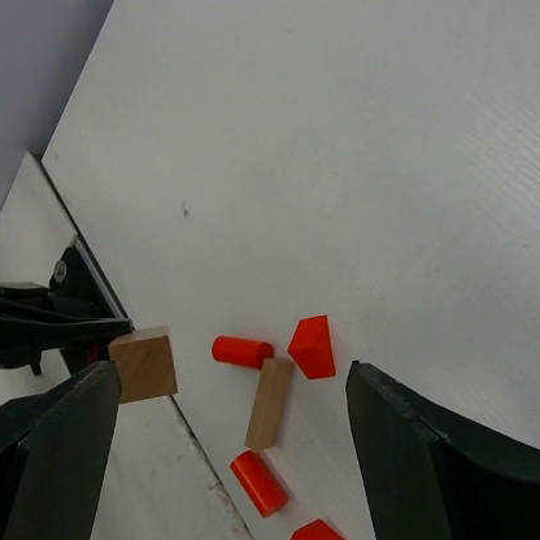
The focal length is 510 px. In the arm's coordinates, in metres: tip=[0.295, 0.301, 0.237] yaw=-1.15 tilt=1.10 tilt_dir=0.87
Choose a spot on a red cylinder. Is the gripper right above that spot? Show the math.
Red cylinder: pixel (262, 486)
Going straight down, the gripper lands at: (474, 351)
Gap right in the picture ≈ -0.162 m
Gap up in the picture ≈ -0.109 m
Picture right, in the arm's axes = (cos(yaw), sin(yaw)) = (cos(-1.15), sin(-1.15)) = (0.408, -0.913)
Picture up, in the arm's axes = (-sin(yaw), cos(yaw)) = (0.913, 0.408)
Move = gap right × picture right + gap up × picture up = -0.162 × (0.408, -0.913) + (-0.109) × (0.913, 0.408) = (-0.166, 0.103) m
Goal = tip + move = (0.295, 0.301) + (-0.166, 0.103) = (0.129, 0.404) m
Distance to move = √((-0.166)² + 0.103²) = 0.195 m
Lined up (within 0.02 m)? 0.195 ≥ 0.02, so no
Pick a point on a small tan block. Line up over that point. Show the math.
Small tan block: pixel (277, 371)
Going straight down, the gripper lands at: (474, 351)
Gap right in the picture ≈ -0.144 m
Gap up in the picture ≈ -0.018 m
Picture right, in the arm's axes = (cos(yaw), sin(yaw)) = (cos(-1.15), sin(-1.15)) = (0.408, -0.913)
Picture up, in the arm's axes = (-sin(yaw), cos(yaw)) = (0.913, 0.408)
Move = gap right × picture right + gap up × picture up = -0.144 × (0.408, -0.913) + (-0.018) × (0.913, 0.408) = (-0.075, 0.124) m
Goal = tip + move = (0.295, 0.301) + (-0.075, 0.124) = (0.220, 0.425) m
Distance to move = √((-0.075)² + 0.124²) = 0.145 m
Already lined up (within 0.02 m)? 0.145 ≥ 0.02, so no
